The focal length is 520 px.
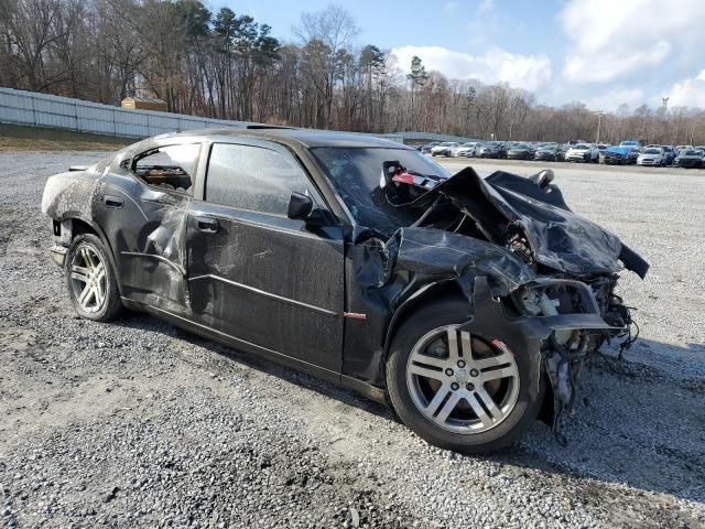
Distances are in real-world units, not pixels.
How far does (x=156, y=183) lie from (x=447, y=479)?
3.06 metres

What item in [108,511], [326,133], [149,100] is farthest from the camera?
[149,100]

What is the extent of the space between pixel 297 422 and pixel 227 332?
0.84 m

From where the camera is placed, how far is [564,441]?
9.25 feet

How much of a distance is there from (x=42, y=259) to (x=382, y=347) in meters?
5.25

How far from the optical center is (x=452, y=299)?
2.74m

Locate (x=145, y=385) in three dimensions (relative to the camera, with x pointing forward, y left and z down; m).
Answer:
(3.48, 1.37, 0.80)

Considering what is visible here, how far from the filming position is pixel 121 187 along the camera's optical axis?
4.16 metres

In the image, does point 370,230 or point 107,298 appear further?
point 107,298

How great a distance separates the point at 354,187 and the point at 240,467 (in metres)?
1.77

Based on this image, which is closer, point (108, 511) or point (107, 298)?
point (108, 511)

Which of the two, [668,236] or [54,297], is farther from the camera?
[668,236]

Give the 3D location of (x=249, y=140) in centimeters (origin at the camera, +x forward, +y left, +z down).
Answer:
(364, 71, -86)

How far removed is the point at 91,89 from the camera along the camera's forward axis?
5669 cm

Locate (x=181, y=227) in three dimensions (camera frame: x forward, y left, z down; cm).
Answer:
(369, 120, -26)

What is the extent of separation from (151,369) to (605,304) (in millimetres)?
3085

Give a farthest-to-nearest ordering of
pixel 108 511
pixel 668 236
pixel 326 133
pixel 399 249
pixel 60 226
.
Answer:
pixel 668 236 → pixel 60 226 → pixel 326 133 → pixel 399 249 → pixel 108 511

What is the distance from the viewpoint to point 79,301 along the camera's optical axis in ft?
15.1

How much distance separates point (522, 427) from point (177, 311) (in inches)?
97.1

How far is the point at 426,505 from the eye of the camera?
95.4 inches

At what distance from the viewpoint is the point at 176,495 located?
243cm

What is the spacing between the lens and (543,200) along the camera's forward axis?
3.97 meters

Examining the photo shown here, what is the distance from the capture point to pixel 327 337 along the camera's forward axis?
120 inches
